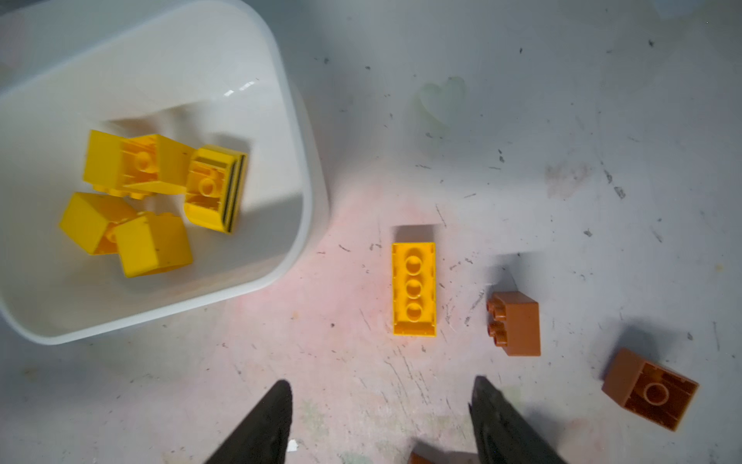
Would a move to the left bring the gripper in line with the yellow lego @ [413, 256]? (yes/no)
No
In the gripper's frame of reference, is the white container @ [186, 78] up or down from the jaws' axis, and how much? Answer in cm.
Up 10.2 cm
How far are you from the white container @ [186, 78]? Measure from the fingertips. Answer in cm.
Around 24.0 cm
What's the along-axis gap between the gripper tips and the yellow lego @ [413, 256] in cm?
Around 10.4 cm
